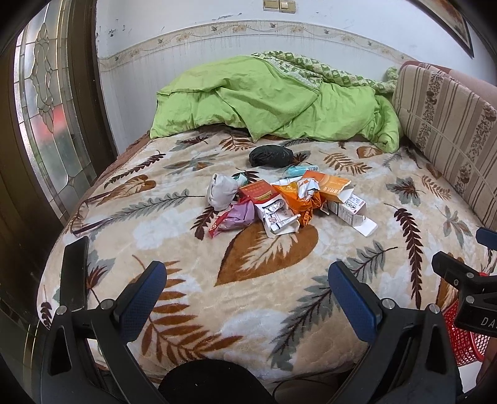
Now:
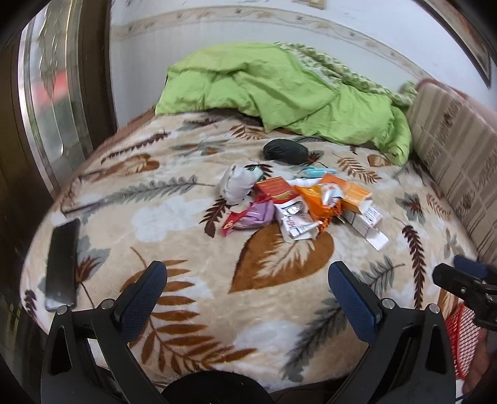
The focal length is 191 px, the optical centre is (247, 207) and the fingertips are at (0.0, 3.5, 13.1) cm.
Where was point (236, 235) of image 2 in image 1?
[222, 236]
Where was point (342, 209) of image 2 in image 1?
[323, 201]
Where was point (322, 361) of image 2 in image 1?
[310, 348]
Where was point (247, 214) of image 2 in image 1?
[229, 216]
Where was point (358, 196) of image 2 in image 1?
[337, 186]
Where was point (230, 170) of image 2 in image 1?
[212, 179]
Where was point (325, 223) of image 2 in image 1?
[306, 216]
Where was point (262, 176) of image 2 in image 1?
[247, 182]
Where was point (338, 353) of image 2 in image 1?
[327, 340]
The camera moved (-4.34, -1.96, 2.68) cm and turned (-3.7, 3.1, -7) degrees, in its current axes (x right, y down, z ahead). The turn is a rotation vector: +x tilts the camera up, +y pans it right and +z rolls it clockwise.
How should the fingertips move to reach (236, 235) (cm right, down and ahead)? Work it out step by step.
In image 1: (222, 236)
Lens distortion: small
Corrected for the turn = (222, 236) rotated by (3.7, -3.1, 7) degrees = (209, 220)
Shift in x = 209 - 236 = -27 px
Pixels from centre = 209 - 247 = -38 px
Depth = (focal length · move right - pixels from centre · move ahead) / shift = (191 · (-4.34) - (-38) · 2.68) / (-27) = (-828.94 - (-101.84)) / (-27) = -727.1 / (-27) = 26.9 cm
Right of the camera ≈ -1.7 cm
Down from the camera ≈ 4.0 cm
From the fingertips = (right, down, depth) - fingertips = (-1.7, 4.0, 26.9) - (0.0, 3.5, 13.1) = (-1.7, 0.5, 13.8) cm
Between the fingers? no
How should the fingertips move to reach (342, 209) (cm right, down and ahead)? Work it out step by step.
In image 1: (323, 201)
Lens distortion: too large to triangulate
Depth ≈ 29.9 cm
Right of the camera ≈ 16.1 cm
Down from the camera ≈ 0.4 cm
From the fingertips = (right, down, depth) - fingertips = (16.1, 0.4, 29.9) - (0.0, 3.5, 13.1) = (16.1, -3.1, 16.8) cm
Between the fingers? no
